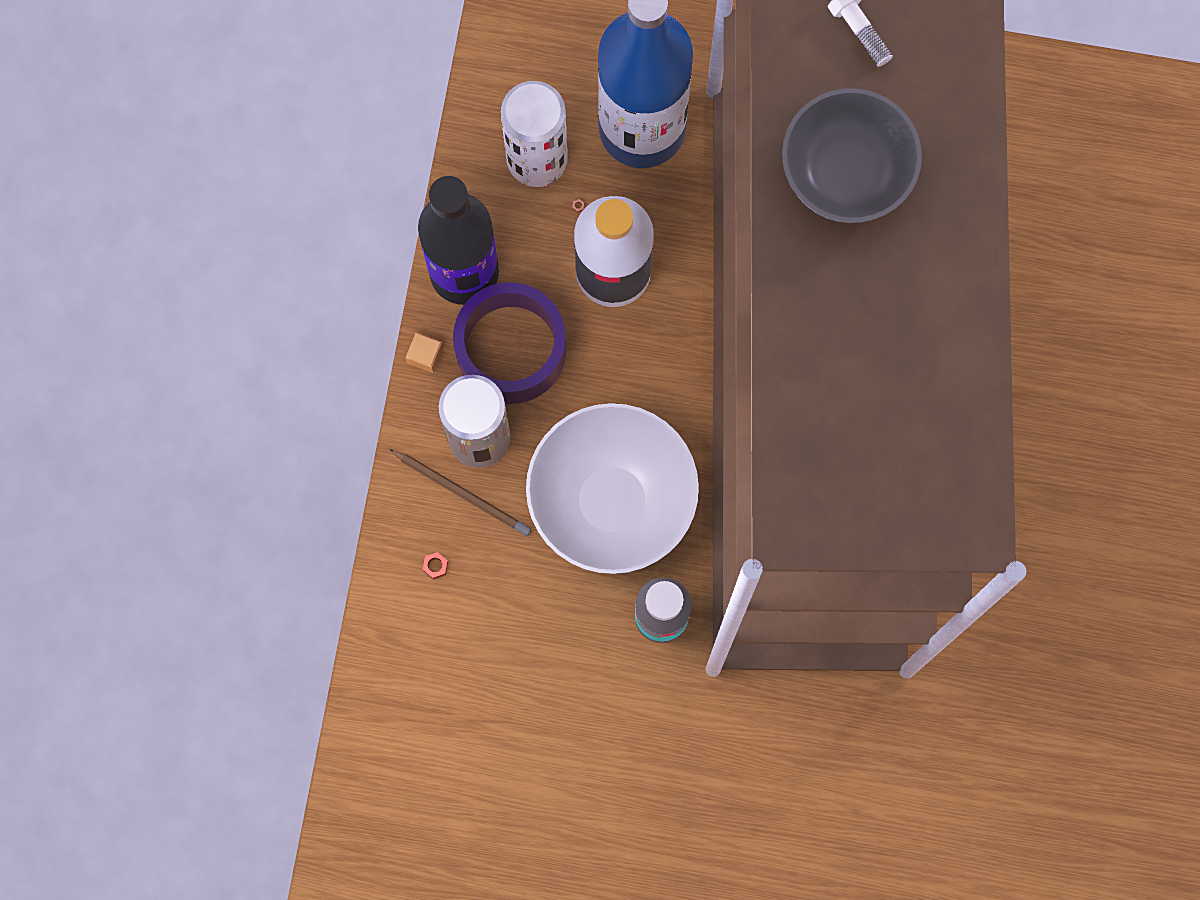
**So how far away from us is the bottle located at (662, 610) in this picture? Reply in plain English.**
The bottle located at (662, 610) lies at roughly 6.8 feet from the camera.

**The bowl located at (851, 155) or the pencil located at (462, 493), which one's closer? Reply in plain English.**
Between the pencil located at (462, 493) and the bowl located at (851, 155), the lens is nearest to the bowl.

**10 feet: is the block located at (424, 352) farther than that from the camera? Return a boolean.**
false

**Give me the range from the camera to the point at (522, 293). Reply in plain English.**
The point at (522, 293) has a depth from the camera of 7.2 feet.

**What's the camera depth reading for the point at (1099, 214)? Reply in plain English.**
In camera coordinates, the point at (1099, 214) has a depth of 7.4 feet.

